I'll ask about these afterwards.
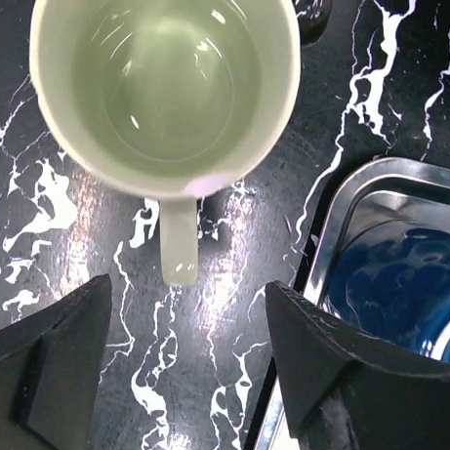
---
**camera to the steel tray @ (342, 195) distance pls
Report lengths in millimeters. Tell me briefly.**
Roughly 216 millimeters.

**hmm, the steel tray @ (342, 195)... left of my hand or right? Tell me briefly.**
It's right for the steel tray @ (342, 195).

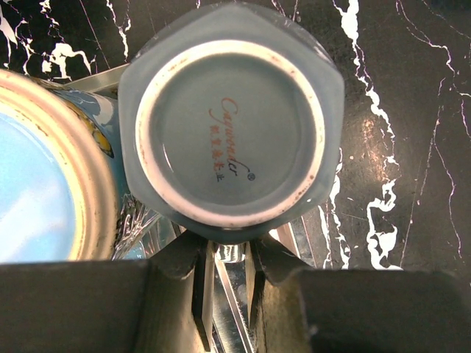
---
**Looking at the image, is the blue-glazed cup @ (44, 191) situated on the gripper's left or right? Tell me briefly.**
Left, as far as I can tell.

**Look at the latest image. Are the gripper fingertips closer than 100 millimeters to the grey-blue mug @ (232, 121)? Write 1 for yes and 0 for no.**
1

